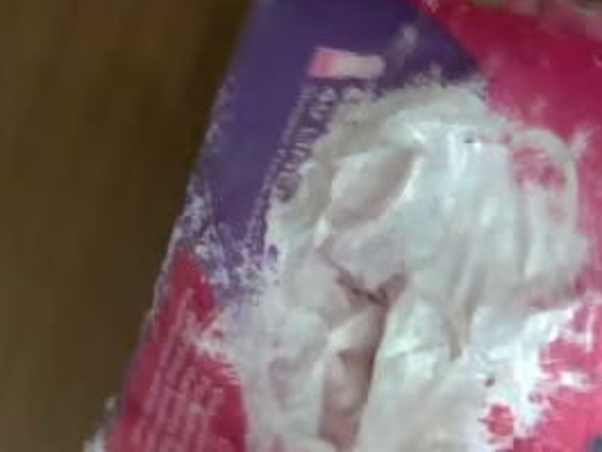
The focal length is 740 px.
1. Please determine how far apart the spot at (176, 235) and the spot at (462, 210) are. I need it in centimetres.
6.7 centimeters
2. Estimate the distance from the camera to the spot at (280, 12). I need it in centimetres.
16.5 centimeters
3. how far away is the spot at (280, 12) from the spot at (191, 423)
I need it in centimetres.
9.3 centimeters
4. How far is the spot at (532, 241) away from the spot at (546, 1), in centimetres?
4.5 centimeters
